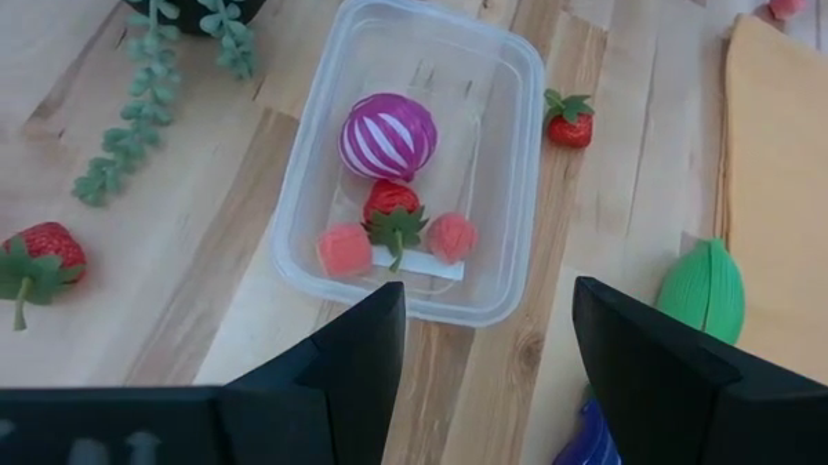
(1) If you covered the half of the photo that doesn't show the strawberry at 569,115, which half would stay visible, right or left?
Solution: right
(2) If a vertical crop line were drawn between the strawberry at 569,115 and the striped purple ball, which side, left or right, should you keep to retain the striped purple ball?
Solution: left
